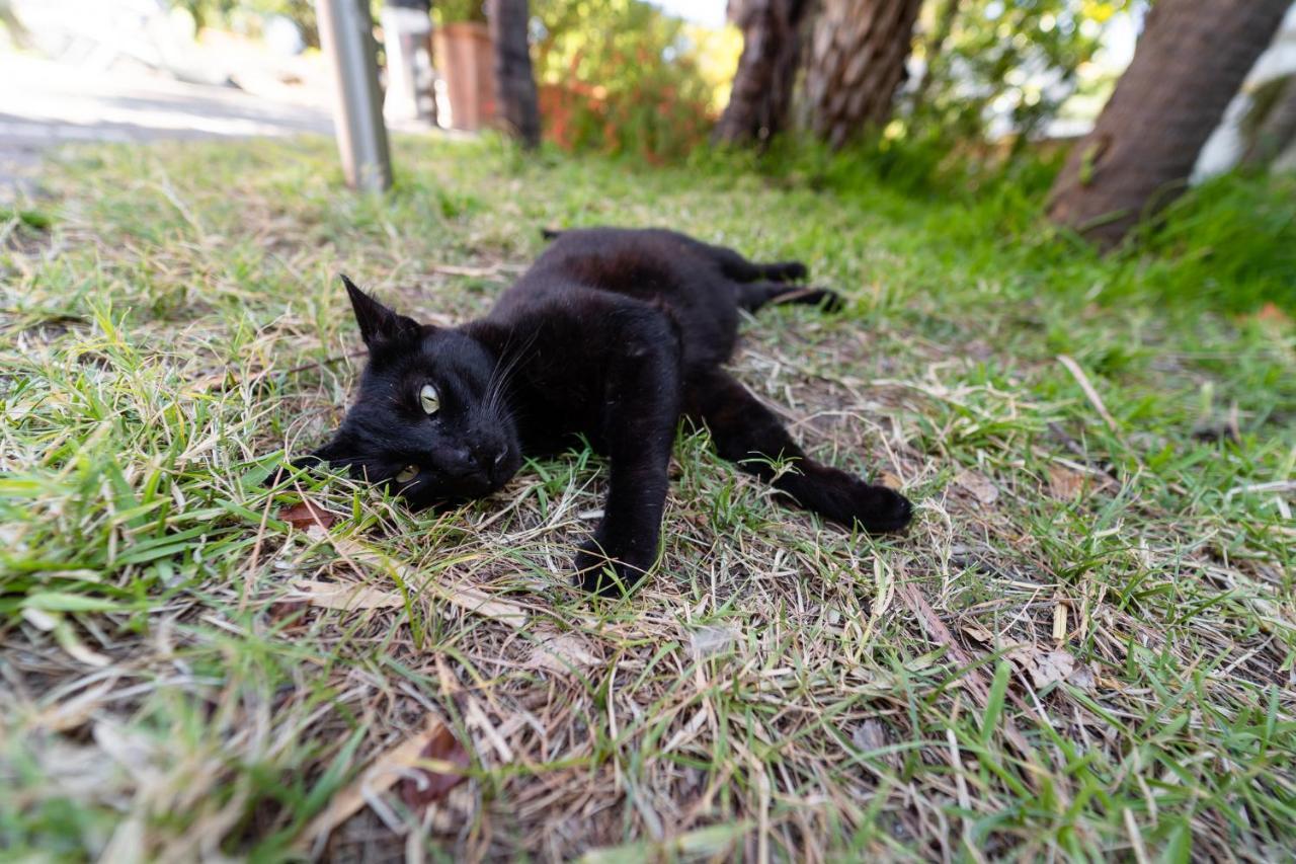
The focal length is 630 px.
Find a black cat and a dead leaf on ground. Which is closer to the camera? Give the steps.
Black cat: at (593, 384), depth: about 44.0 cm
Dead leaf on ground: at (433, 586), depth: about 30.3 cm
Comparison: 30.3 < 44.0
Answer: dead leaf on ground
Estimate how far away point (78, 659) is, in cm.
23.7
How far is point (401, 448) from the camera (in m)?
0.368
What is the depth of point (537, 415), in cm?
44.5
